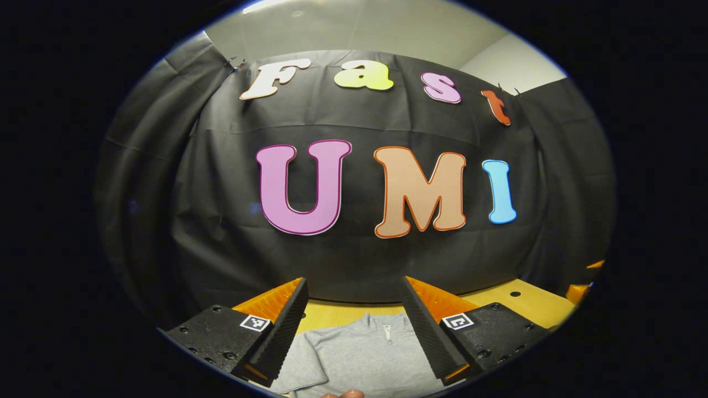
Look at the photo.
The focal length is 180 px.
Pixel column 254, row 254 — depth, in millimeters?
525
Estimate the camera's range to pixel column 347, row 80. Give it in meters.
0.545
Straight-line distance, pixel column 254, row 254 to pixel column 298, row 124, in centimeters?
53.2
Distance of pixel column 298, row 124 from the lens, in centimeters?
52.9
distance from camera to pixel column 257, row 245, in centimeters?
52.4
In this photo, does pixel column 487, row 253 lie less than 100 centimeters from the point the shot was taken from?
yes
